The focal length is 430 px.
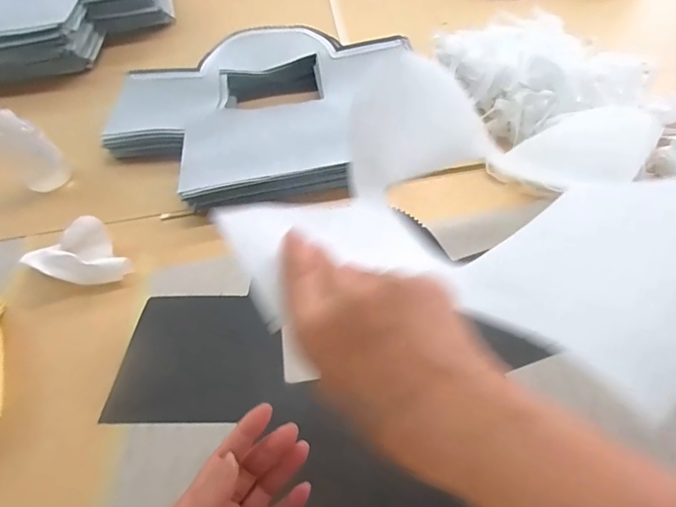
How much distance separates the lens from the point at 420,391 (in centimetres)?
17.7

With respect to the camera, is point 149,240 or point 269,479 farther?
point 149,240

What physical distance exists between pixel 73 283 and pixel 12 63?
1.917ft

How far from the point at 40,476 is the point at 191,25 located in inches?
35.81

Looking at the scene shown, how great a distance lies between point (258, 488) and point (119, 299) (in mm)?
302

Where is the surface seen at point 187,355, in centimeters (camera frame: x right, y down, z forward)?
(-16.5, 11.3, 48.9)

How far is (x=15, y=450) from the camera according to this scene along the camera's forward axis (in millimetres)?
412

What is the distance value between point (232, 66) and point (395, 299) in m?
0.694

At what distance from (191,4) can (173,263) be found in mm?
700

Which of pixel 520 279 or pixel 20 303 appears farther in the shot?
pixel 20 303

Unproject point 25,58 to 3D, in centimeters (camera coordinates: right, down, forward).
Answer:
(-58.9, -37.0, 85.3)

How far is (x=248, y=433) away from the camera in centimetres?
32.6

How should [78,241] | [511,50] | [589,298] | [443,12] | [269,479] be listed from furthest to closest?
[443,12] > [511,50] > [78,241] > [269,479] > [589,298]

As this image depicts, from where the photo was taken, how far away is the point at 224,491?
278 millimetres

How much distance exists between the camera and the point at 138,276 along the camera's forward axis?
0.549 m

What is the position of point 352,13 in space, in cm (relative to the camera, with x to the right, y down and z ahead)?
(3.4, -52.9, 94.9)

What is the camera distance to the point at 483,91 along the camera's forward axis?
641 millimetres

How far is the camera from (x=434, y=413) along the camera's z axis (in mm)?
176

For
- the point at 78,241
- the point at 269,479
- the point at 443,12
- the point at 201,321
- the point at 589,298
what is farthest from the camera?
the point at 443,12

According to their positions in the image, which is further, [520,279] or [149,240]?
[149,240]

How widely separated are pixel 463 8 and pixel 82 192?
2.806 feet

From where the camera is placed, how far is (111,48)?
0.911 metres

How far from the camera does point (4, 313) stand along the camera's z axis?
1.732 ft
